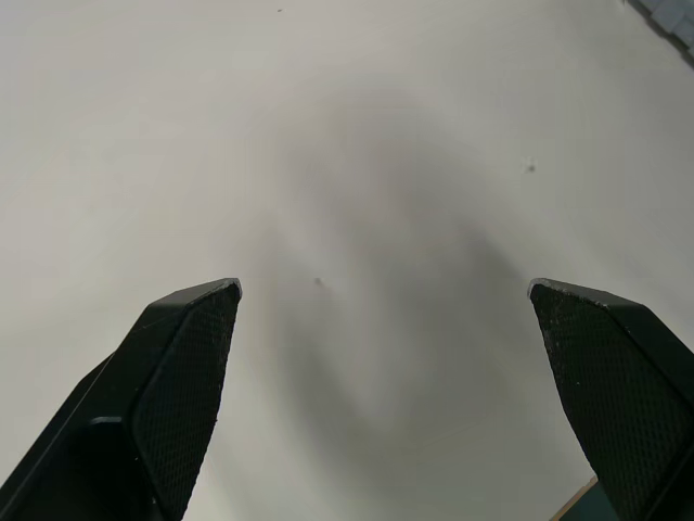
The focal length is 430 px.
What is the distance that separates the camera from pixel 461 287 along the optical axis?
0.157 m

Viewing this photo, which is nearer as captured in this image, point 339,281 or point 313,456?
point 313,456

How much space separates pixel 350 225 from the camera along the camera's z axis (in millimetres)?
167

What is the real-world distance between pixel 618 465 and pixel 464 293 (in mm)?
89

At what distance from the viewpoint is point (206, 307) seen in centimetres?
8.0

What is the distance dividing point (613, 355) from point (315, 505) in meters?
0.095

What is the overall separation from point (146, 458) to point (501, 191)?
6.10 inches

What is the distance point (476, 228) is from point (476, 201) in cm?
1.2

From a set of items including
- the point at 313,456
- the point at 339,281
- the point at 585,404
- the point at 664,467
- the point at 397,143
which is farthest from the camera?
the point at 397,143

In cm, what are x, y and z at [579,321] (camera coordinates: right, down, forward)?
(4.5, 1.3, 8.2)

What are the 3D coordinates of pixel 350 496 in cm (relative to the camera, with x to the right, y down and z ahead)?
(0.1, 7.3, 12.7)

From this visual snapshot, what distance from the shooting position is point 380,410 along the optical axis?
0.140 m

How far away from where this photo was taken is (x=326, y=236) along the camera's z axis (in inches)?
6.50

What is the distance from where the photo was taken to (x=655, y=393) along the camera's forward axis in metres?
0.061

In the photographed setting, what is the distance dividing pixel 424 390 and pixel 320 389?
3.5 cm

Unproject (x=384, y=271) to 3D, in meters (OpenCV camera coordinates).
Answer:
(0.013, 0.006, 0.160)

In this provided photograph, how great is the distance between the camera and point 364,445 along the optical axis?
135 mm

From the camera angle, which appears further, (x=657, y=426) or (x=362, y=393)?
(x=362, y=393)

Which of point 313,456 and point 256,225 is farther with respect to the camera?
point 256,225

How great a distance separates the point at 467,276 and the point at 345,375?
0.058 metres

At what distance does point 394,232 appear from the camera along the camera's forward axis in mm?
166

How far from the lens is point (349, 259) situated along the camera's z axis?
0.162m

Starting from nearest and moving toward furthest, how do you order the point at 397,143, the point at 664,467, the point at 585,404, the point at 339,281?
the point at 664,467 < the point at 585,404 < the point at 339,281 < the point at 397,143
